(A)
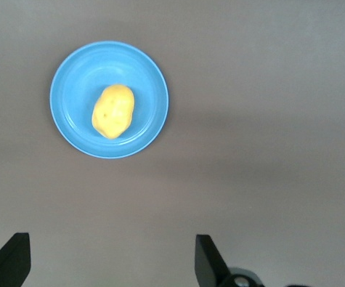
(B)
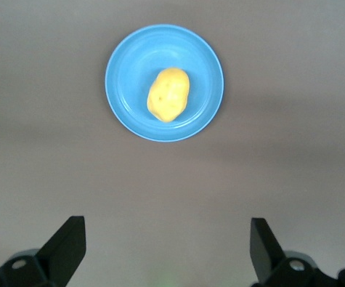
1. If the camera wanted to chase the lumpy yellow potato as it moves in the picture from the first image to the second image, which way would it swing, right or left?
right
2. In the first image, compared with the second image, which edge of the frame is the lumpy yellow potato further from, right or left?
right
